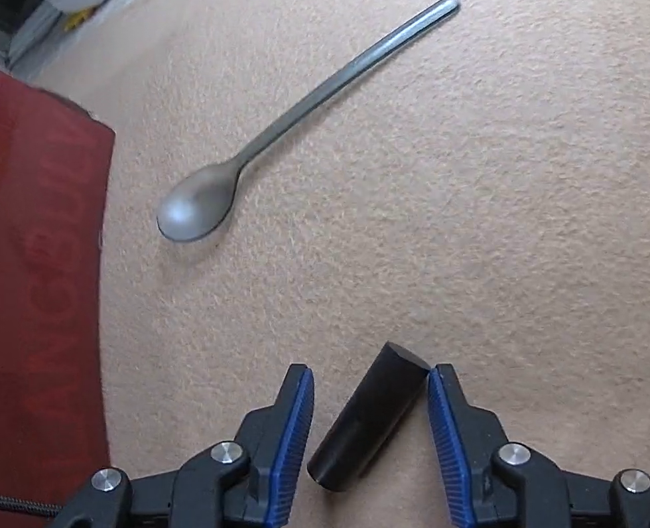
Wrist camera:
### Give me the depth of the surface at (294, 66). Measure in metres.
Roughly 0.180 metres

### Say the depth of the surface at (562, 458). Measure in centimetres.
Roughly 10.3 centimetres

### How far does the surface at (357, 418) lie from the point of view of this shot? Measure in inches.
Roughly 4.8 inches

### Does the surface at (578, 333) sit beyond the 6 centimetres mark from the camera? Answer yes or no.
Yes

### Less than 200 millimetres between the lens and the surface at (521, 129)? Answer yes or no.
Yes

